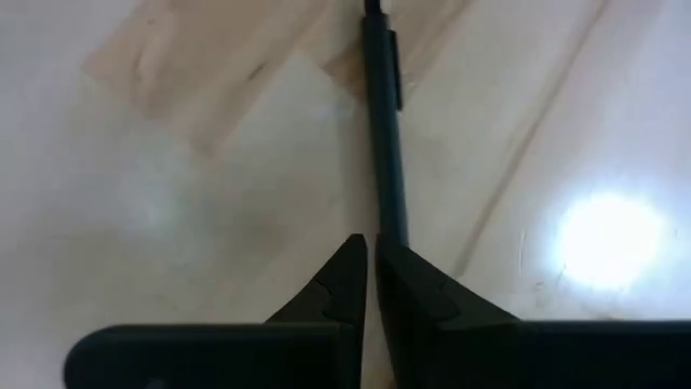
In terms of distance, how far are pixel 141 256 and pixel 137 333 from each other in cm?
8.3

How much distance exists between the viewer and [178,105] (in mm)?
111

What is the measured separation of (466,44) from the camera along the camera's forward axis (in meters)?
0.148

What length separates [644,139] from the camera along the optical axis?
0.185 metres

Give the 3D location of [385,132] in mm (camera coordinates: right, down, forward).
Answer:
(15, -22, 127)

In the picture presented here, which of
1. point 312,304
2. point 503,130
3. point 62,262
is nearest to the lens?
point 312,304

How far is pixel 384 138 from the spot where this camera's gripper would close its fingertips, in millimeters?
42

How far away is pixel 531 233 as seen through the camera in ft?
0.519

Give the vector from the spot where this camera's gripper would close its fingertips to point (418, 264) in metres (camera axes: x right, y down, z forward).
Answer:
(0.007, -0.002, -0.027)

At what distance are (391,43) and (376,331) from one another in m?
0.109

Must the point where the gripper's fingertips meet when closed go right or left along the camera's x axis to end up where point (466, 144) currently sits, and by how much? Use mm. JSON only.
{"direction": "right", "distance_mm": 41}

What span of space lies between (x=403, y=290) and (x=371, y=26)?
3.80 inches

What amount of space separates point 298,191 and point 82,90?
0.071 m

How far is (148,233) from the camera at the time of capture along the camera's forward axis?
10.7 cm

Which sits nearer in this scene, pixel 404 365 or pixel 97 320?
pixel 404 365

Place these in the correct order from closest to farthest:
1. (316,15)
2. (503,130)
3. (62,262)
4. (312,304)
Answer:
(312,304), (62,262), (316,15), (503,130)

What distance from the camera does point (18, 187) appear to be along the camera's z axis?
0.097 m

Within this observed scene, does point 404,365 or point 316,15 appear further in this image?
point 316,15

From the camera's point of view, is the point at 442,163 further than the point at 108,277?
Yes

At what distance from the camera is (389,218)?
12.6 cm

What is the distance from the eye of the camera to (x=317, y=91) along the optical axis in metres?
0.126

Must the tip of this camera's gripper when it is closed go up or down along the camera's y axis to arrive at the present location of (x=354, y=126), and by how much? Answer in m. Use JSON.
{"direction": "up", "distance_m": 0.043}

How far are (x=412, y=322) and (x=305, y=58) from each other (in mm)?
96

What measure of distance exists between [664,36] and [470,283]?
0.593 ft

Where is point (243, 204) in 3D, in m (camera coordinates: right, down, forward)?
(-0.033, 0.004, 0.117)

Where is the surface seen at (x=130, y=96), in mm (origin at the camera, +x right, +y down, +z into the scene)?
(-65, -29, 106)

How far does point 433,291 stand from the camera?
68mm
